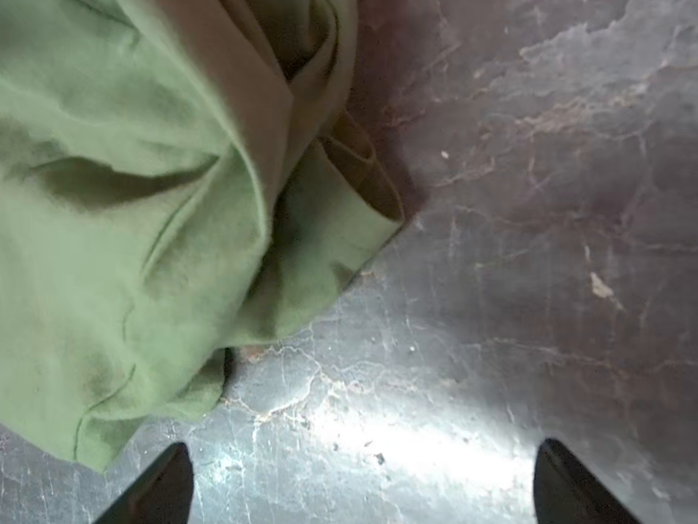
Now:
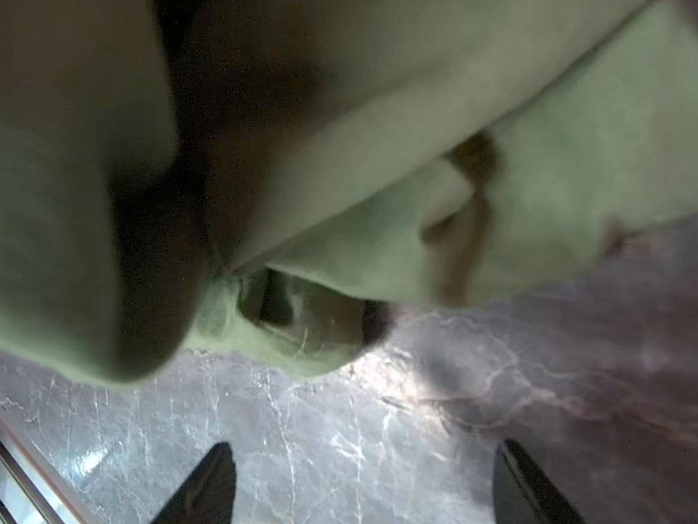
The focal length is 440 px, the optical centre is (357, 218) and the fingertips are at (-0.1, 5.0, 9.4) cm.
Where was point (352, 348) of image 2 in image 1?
[218, 385]
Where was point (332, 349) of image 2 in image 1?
[201, 389]
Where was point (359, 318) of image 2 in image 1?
[222, 361]
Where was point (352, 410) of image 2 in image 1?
[232, 434]
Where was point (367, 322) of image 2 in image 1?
[227, 361]
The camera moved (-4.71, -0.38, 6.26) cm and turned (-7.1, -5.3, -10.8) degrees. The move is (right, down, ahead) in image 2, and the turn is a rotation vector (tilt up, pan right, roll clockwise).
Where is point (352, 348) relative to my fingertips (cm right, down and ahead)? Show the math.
Match in image 1: (218, 385)
Lens distortion: small
With the camera's turn undone = (218, 385) rotated by (7.1, 5.3, 10.8) degrees = (243, 299)
Disparity in x = 243 - 352 = -109 px
Pixels from centre = 243 - 357 = -114 px
Depth = (focal length * move right - pixels from centre * move ahead) / disparity = (440 * (-4.71) - (-114) * 6.26) / (-109) = (-2072.4 - (-713.64)) / (-109) = -1358.76 / (-109) = 12.5 cm
Right of the camera ≈ -0.1 cm
Down from the camera ≈ 3.5 cm
From the fingertips = (right, down, depth) - fingertips = (-0.1, 3.5, 12.5) - (-0.1, 5.0, 9.4) = (0.0, -1.5, 3.1) cm
Would the fingertips close on that exact spot? no
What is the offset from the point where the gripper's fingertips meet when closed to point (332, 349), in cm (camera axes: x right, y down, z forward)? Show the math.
Match in image 1: (201, 389)
Lens distortion: small
With the camera's turn undone = (201, 389) rotated by (7.1, 5.3, 10.8) degrees = (228, 299)
Disparity in x = 228 - 332 = -104 px
Pixels from centre = 228 - 357 = -129 px
Depth = (focal length * move right - pixels from centre * move ahead) / disparity = (440 * (-4.71) - (-129) * 6.26) / (-104) = (-2072.4 - (-807.54)) / (-104) = -1264.86 / (-104) = 12.2 cm
Right of the camera ≈ -0.7 cm
Down from the camera ≈ 3.4 cm
From the fingertips = (right, down, depth) - fingertips = (-0.7, 3.4, 12.2) - (-0.1, 5.0, 9.4) = (-0.6, -1.6, 2.8) cm
Would the fingertips close on that exact spot? no
